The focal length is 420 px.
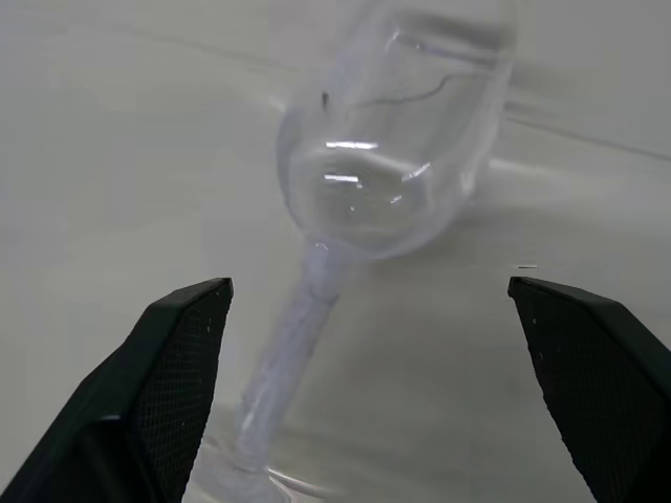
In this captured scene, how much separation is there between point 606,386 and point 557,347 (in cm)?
1.5

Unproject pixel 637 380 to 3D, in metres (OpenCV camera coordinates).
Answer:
(0.046, 0.020, 0.061)

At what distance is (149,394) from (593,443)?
7.3cm

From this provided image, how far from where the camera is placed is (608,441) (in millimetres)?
66

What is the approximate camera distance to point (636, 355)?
0.204 ft

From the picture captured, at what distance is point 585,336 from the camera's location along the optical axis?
0.073 m

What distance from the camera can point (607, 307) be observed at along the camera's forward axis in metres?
0.073

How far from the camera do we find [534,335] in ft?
0.297

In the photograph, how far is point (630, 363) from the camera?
0.205 ft

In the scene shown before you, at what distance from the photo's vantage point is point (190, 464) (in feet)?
0.237

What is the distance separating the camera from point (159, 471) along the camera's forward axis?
0.202 feet

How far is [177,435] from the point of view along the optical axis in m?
0.067

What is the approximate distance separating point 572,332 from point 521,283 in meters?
0.022

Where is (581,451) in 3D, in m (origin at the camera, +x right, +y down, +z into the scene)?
(0.045, 0.036, 0.073)

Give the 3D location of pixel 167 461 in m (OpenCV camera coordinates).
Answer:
(-0.025, 0.033, 0.064)
